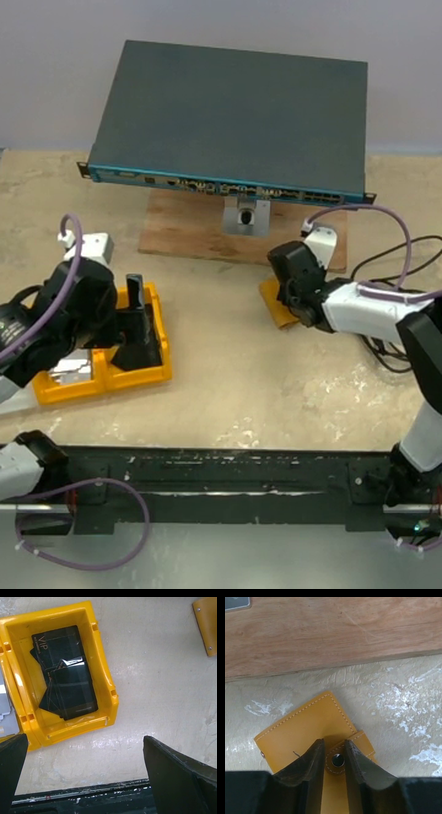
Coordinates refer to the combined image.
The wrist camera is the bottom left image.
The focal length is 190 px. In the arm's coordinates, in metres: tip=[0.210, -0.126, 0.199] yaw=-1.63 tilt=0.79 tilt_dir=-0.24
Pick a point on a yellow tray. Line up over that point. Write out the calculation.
Yellow tray: pixel (49, 611)
Spot straight below the gripper: (69, 714)
Error right in the image ≈ -0.029 m
Error up in the image ≈ 0.137 m
Image right, in the arm's axes = (cos(yaw), sin(yaw)) = (cos(-1.63), sin(-1.63)) = (-0.059, -0.998)
Image up, in the arm's axes = (-sin(yaw), cos(yaw)) = (0.998, -0.059)
Move = error right · image right + error up · image up = -0.029 · (-0.059, -0.998) + 0.137 · (0.998, -0.059) = (0.138, 0.021) m
Target = tip + move = (0.210, -0.126) + (0.138, 0.021) = (0.348, -0.105) m
Length of the move = √(0.138² + 0.021²) = 0.140 m
Already lined up (within 0.02 m)? 0.140 ≥ 0.02, so no
